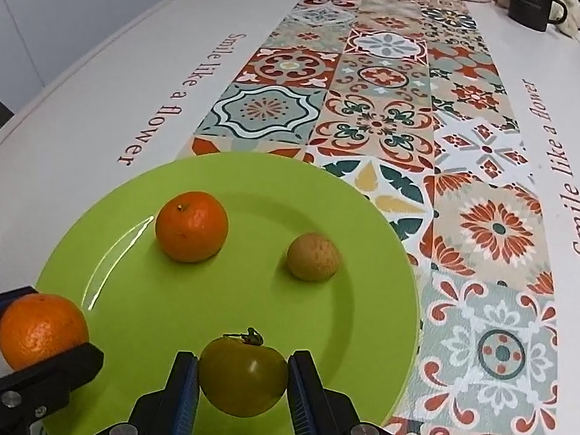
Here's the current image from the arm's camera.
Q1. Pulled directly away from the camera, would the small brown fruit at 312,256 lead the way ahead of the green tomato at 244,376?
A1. yes

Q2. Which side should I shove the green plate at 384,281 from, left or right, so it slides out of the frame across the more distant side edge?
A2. right

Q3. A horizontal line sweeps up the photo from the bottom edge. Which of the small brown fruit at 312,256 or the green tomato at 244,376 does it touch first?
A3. the green tomato

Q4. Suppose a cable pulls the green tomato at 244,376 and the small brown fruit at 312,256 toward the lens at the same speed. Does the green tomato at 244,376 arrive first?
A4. yes

